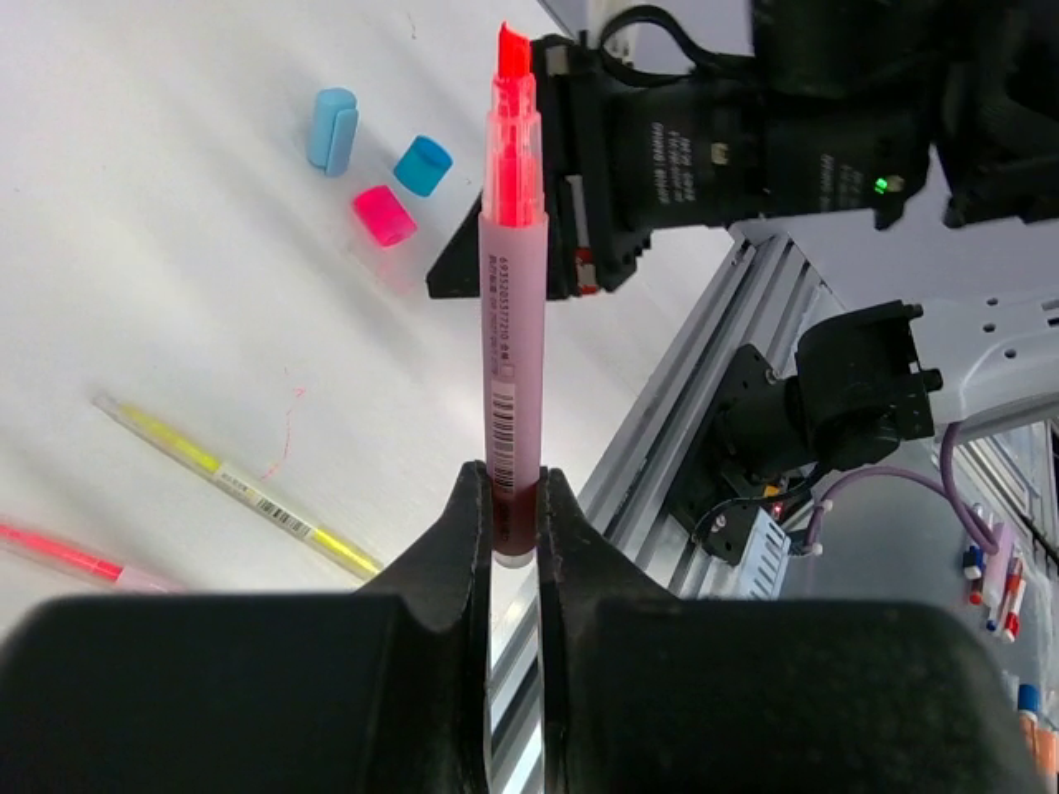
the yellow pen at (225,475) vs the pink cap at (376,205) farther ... pink cap
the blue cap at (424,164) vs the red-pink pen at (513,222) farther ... blue cap
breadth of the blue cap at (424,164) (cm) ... 2.5
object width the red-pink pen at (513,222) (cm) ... 1.0
